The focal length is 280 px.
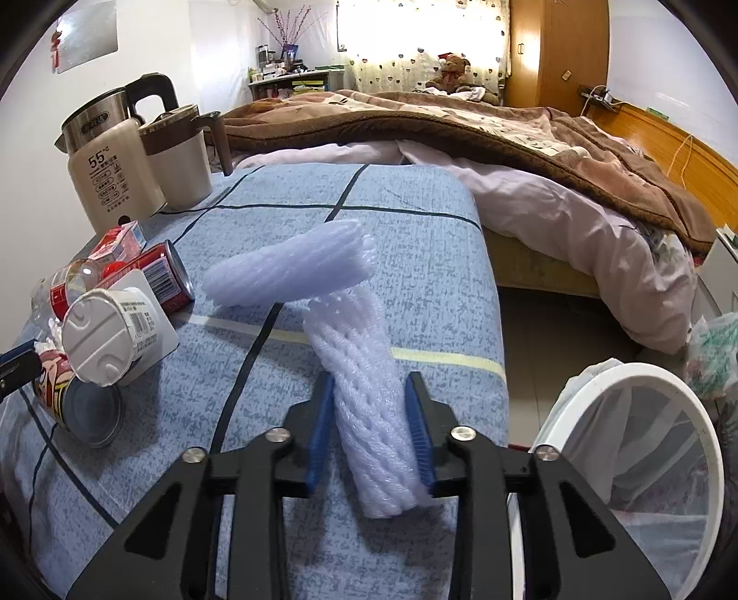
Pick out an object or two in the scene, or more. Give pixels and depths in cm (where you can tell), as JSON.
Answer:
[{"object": "white foam net sleeve", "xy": [369, 396]}, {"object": "bed", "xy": [461, 138], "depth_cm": 44.5}, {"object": "white-rimmed trash bin", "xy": [641, 456]}]

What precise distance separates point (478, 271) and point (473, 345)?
7.2cm

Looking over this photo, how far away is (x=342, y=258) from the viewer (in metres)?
0.126

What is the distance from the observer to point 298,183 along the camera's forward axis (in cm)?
31.1

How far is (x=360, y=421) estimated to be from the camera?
10.3cm

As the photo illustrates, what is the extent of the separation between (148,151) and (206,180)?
10.2 cm

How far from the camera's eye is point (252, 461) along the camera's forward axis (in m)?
0.064

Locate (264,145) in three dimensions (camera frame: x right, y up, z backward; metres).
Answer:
(-0.230, 0.368, -0.527)

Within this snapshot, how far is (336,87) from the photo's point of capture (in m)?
1.847

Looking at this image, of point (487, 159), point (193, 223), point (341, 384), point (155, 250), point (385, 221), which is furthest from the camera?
point (487, 159)

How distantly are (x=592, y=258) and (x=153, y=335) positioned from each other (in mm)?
687

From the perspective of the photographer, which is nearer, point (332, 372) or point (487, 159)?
point (332, 372)

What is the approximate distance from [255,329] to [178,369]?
2.32 inches

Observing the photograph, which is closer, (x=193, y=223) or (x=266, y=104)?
(x=193, y=223)

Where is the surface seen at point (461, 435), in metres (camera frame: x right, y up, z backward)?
(0.028, -0.037, -0.076)

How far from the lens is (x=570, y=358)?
67.1 centimetres

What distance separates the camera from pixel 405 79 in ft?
6.102

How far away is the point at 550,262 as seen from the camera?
50.6 cm
